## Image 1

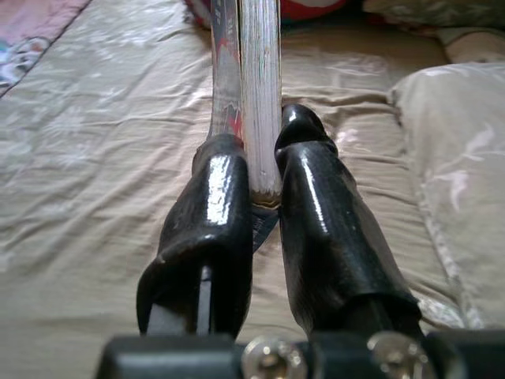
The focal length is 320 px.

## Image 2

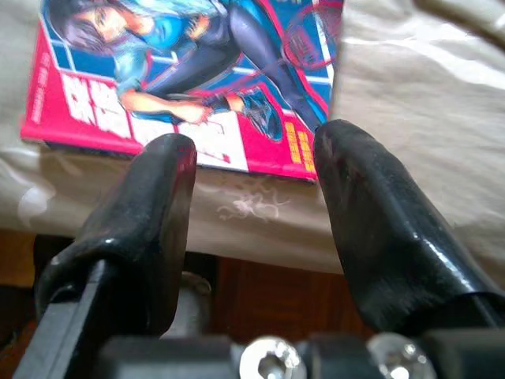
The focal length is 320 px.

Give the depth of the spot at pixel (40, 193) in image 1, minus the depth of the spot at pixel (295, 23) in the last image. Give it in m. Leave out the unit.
0.294
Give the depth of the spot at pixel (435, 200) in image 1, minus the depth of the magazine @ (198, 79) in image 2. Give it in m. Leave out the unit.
0.223
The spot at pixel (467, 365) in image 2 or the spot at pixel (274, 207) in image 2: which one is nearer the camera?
spot at pixel (467, 365) in image 2
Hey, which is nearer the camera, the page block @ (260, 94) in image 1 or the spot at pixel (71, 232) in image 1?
page block @ (260, 94) in image 1
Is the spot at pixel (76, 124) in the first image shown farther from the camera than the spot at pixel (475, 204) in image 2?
Yes.
